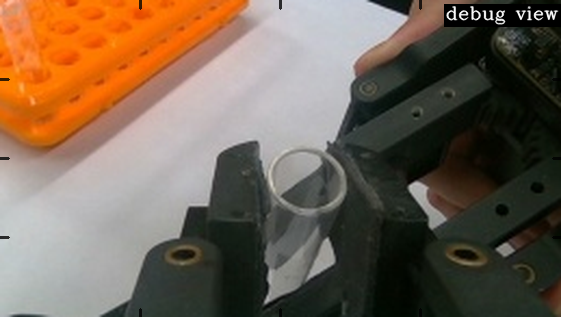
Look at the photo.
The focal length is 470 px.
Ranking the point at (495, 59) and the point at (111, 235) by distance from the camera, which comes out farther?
the point at (111, 235)
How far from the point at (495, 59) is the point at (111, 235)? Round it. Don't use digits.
twenty centimetres
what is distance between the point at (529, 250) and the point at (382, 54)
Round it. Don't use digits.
seven centimetres
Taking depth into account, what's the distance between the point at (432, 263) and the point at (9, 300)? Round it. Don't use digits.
twenty-one centimetres
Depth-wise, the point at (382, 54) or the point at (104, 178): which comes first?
the point at (382, 54)
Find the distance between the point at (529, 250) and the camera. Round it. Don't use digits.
eleven centimetres
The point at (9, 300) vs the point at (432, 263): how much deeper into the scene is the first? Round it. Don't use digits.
thirteen centimetres
